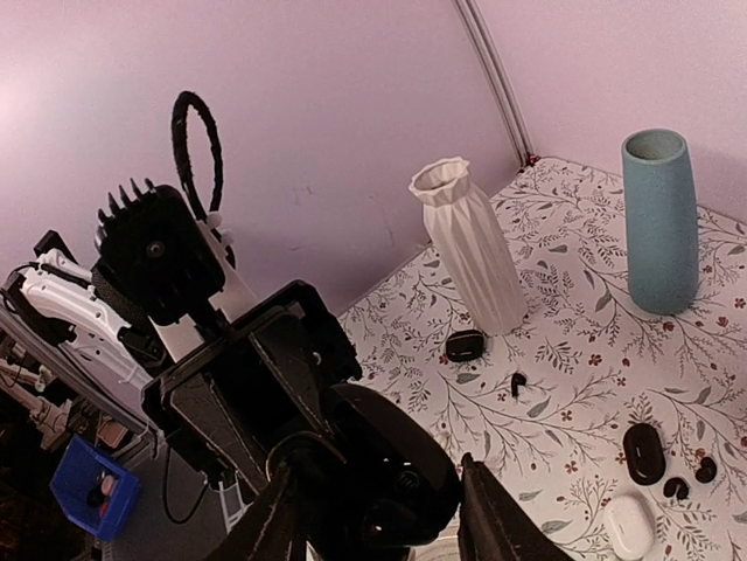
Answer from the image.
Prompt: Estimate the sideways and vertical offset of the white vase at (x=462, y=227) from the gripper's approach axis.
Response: right by 9.3 cm, down by 4.0 cm

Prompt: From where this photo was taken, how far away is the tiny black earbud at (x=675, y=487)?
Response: 27.0 cm

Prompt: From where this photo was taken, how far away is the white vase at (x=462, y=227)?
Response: 41.4 cm

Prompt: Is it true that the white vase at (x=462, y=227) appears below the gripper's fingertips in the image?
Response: no

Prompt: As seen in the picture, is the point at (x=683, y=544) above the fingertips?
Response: no

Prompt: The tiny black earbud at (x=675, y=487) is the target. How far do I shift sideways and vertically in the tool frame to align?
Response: right by 28.8 cm, down by 21.0 cm

